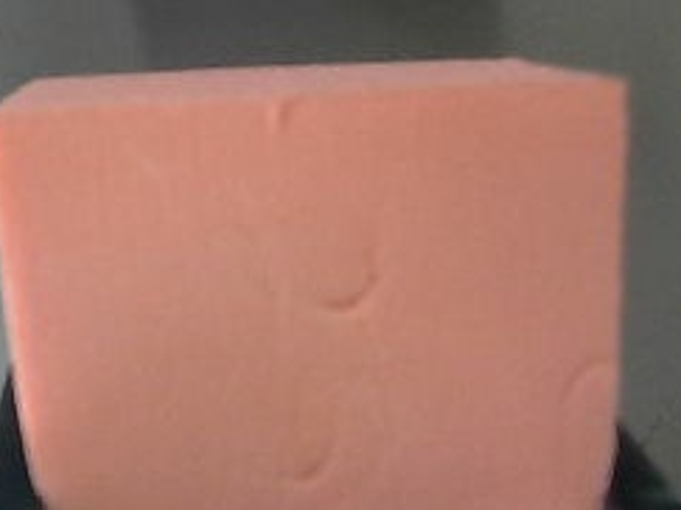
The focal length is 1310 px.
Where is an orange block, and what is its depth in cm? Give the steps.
Location: (309, 295)
Endpoints: (24, 433), (614, 405)
Size in pixels = √((614 - 24)² + (433 - 405)²) = 591 px
Actual size ≈ 5.6 cm
Distance = focal length × actual size / size in pixels = 1310 × 5.6 / 591 = 12.4 cm
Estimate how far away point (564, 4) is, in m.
0.243
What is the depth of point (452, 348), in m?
0.125
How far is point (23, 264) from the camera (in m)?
0.123
